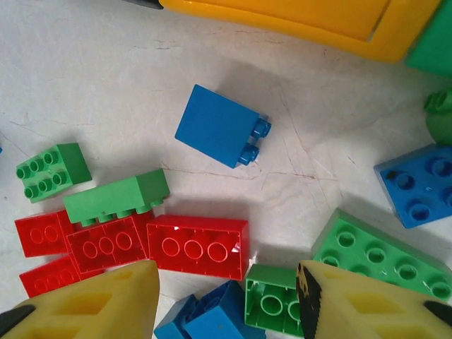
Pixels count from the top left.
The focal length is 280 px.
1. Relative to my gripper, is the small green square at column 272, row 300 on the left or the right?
Right, I think.
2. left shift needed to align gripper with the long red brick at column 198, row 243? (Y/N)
Y
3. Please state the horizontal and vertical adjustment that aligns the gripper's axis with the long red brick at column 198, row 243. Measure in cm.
It's 1.7 cm left and 4.3 cm down.
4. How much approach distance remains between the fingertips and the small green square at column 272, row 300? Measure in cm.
4.8 cm along the approach axis.
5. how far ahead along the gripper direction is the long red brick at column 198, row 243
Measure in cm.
That'd be 6.6 cm.
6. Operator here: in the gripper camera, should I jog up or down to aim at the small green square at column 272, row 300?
Down from the camera's view.
